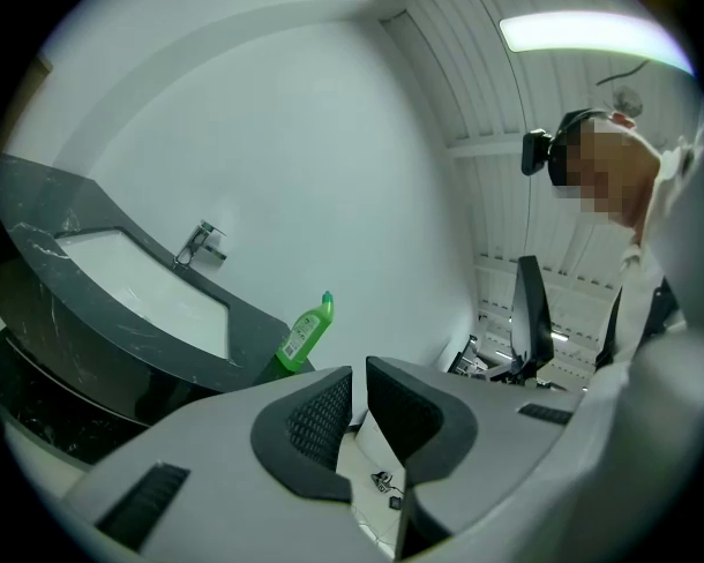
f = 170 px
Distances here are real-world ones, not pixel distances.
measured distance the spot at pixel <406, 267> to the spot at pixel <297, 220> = 85.7 centimeters
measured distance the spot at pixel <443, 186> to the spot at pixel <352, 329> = 140.9 centimeters
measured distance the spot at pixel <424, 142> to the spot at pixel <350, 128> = 68.5 centimeters
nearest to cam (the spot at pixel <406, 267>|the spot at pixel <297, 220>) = the spot at pixel <297, 220>
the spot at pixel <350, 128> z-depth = 69.8 centimeters
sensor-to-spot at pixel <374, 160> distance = 83.6 centimeters
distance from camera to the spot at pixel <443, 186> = 129.8 centimeters
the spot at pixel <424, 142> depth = 101.8 centimeters
